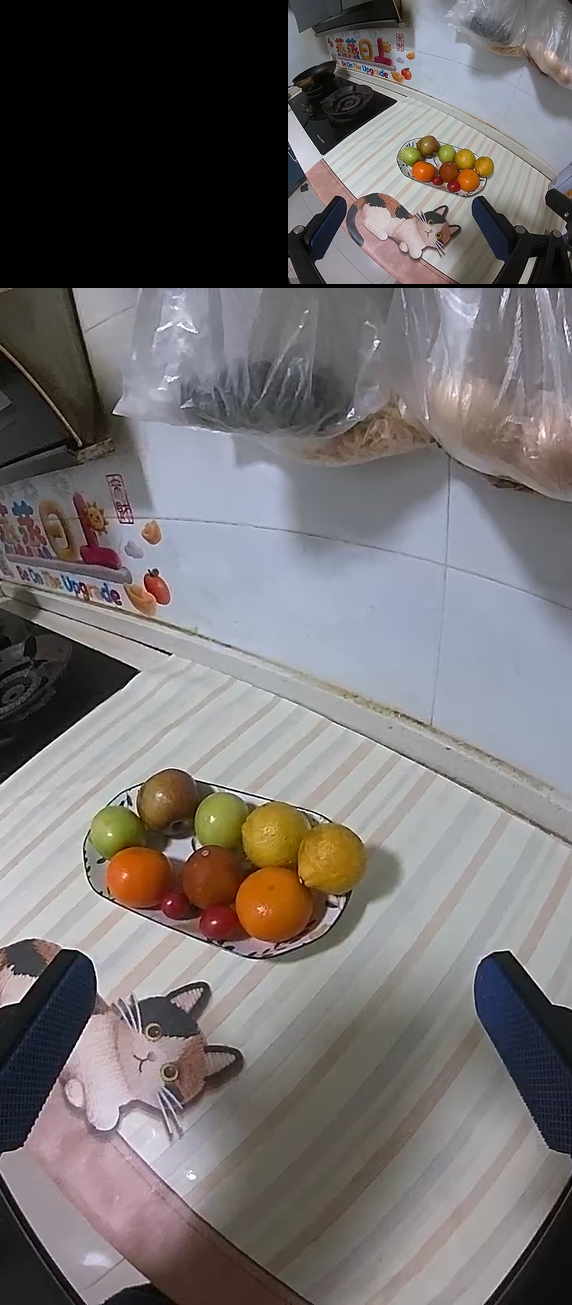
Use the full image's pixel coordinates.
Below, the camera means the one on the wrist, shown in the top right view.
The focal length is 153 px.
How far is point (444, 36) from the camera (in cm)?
39.0
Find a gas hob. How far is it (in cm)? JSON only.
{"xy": [342, 112], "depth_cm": 61.0}
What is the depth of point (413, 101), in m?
0.677
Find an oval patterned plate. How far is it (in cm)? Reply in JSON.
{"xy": [403, 168], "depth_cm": 44.5}
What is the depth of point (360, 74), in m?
0.836
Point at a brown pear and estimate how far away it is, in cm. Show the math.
Position in the image: (427, 145)
Opposite edges: (421, 138), (435, 154)
Apparent size = sqrt((435 - 421)^2 + (154 - 138)^2) = 21 px
Real size ≈ 6.3 cm
Depth = focal length * real size / apparent size = 153 * 6.3 / 21 = 45.9 cm
